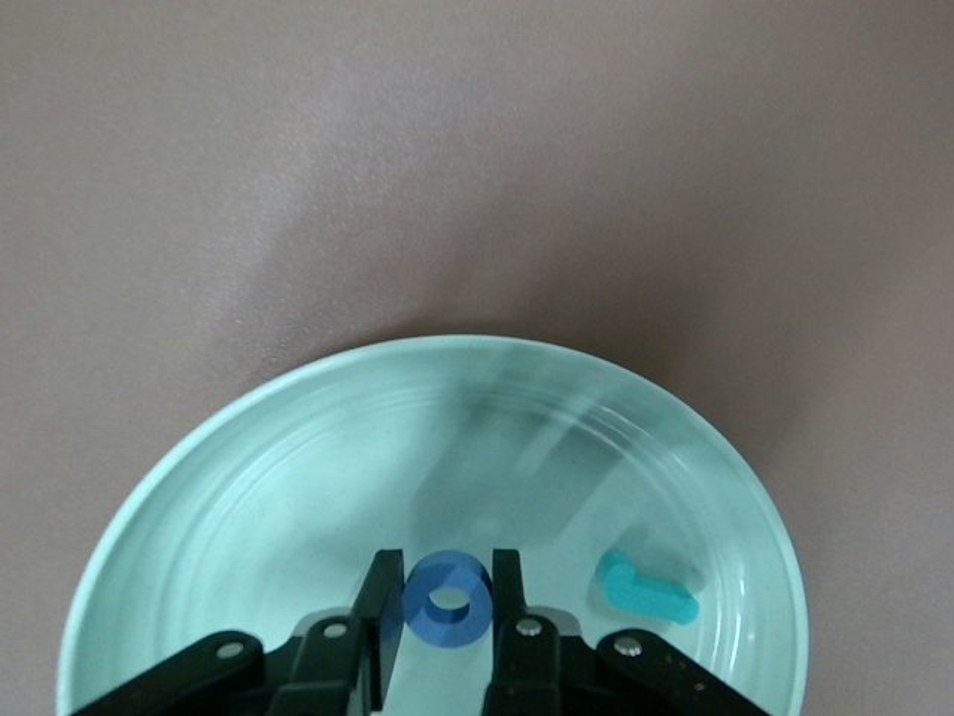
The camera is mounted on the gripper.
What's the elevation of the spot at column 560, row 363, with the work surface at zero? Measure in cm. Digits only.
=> 2.7
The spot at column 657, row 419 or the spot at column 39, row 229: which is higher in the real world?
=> spot at column 657, row 419
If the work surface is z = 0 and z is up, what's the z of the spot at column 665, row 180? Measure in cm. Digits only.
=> 0.0
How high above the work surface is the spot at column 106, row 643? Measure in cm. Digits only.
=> 2.1
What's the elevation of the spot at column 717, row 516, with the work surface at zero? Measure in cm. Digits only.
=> 1.8
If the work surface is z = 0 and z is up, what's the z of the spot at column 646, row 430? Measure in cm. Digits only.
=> 1.8
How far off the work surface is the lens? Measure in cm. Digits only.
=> 16.1
